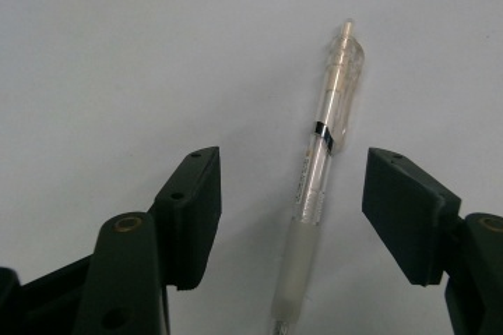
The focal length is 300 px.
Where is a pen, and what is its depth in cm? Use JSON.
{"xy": [347, 55], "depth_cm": 13.8}
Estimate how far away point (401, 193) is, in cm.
8.4
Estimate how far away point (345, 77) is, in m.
0.14
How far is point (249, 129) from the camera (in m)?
0.14
